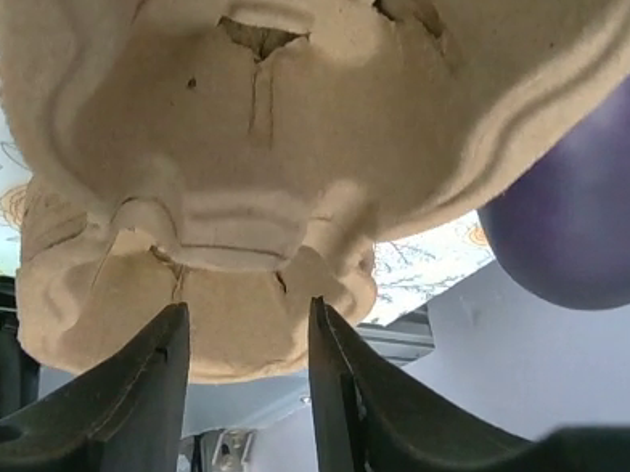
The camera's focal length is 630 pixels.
In this picture, how far from the camera is pixel x=110, y=196? (Unit: centimetres) A rough figure will do. Tell me briefly. The camera is separated from pixel x=110, y=196 by 13 cm.
the depth at pixel x=243, y=389? (Unit: centimetres) A rough figure will do. Tell me briefly. The distance from the camera to pixel x=243, y=389 is 51 cm.
Estimate the camera's range to pixel x=418, y=190. (Unit: centimetres) A rough figure will do. Tell me briefly. The range from the camera to pixel x=418, y=190 is 15 cm.
Is pixel x=304, y=423 set back farther from the camera than pixel x=95, y=201? Yes
What's the depth to pixel x=201, y=39? (Unit: centimetres) A rough figure will do. Tell me briefly. From the lens, pixel x=201, y=39 is about 15 cm away.
How far would I have to move to get from pixel x=110, y=196 to pixel x=243, y=389 in a straight line? (Unit: centimetres) A rough figure will do. Use a full sentence. A straight line from pixel x=110, y=196 to pixel x=243, y=389 would be 40 cm long.
Camera distance of pixel x=179, y=190? (Unit: centimetres) A rough figure will do. Tell me briefly. The picture puts pixel x=179, y=190 at a depth of 14 cm.
